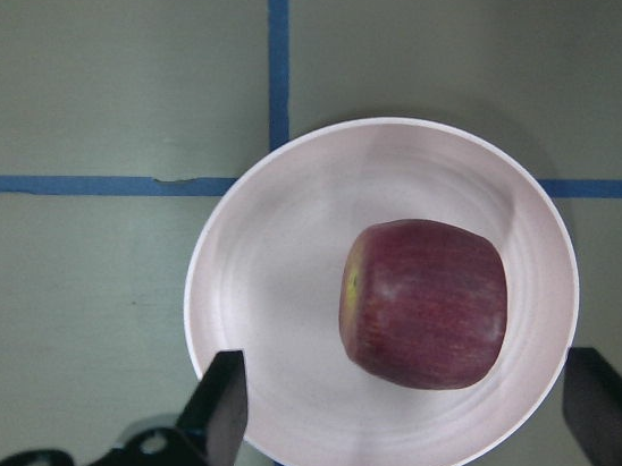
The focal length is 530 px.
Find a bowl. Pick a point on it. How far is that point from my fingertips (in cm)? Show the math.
Where the fingertips would meet: pixel (403, 363), depth ~ 15.9 cm
Bowl: pixel (279, 234), depth ~ 27.1 cm
Ahead = object depth - fingertip depth = 27.1 - 15.9 = 11.2 cm
Right of the fingertips ~ -5.5 cm
Down from the fingertips ~ -3.9 cm
Distance = sqrt(ahead**2 + right**2 + down**2) = sqrt(11.2**2 + (-5.5)**2 + (-3.9)**2) = 13.1 cm
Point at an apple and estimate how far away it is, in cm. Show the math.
Pixel: (422, 304)
Opposite edges: (416, 387), (431, 221)
Size in pixels = sqrt((431 - 416)**2 + (387 - 221)**2) = 167 px
Physical size ~ 7.0 cm
Depth = focal length * physical size / size in pixels = 530 * 7.0 / 167 = 22.2 cm
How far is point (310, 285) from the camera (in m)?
0.281
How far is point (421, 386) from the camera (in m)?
0.224
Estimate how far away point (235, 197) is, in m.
0.248
